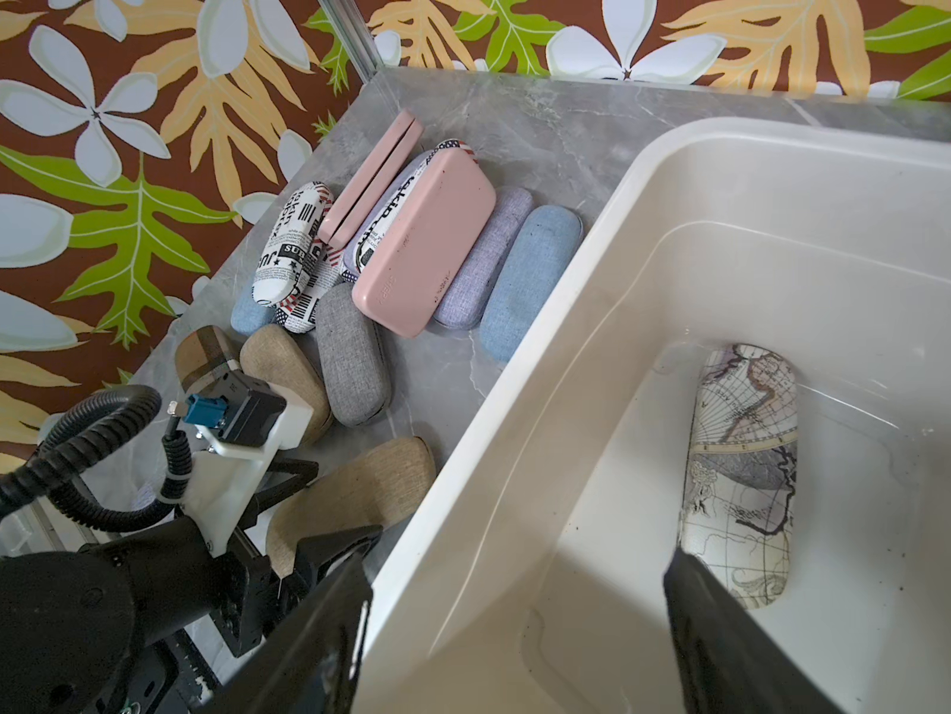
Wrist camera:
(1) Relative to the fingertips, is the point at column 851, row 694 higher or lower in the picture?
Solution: lower
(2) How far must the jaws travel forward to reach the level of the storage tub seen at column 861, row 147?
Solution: 13.0 cm
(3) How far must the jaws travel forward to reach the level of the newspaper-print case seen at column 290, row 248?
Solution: 37.4 cm
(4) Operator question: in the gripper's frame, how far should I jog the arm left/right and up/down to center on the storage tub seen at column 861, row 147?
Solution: right by 15.2 cm and up by 8.6 cm
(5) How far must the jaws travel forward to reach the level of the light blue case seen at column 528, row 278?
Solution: 30.4 cm
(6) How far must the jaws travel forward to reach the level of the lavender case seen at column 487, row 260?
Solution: 33.0 cm
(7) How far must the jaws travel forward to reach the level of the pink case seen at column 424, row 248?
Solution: 30.1 cm
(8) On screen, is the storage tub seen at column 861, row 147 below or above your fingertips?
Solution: above
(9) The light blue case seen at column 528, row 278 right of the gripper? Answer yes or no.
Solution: yes
